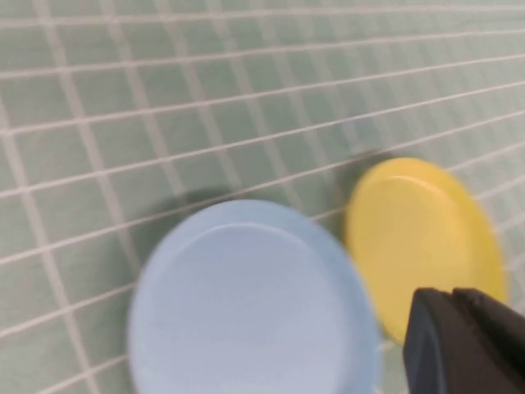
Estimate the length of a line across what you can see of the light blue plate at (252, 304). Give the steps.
Real size ≈ 16.6 cm
Edge pixels: (134, 297), (367, 297)
Size in the image = 367 − 134 = 233 px
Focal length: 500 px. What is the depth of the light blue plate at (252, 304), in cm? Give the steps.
Distance from the camera = focal length × real size / size in the image = 500 × 16.6 / 233 = 35.6 cm
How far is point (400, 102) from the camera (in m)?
0.50
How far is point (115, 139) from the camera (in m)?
0.36
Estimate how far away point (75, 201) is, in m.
0.33
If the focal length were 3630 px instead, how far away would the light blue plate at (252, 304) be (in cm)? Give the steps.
Distance from the camera = focal length × real size / size in the image = 3630 × 16.6 / 233 = 258.6 cm
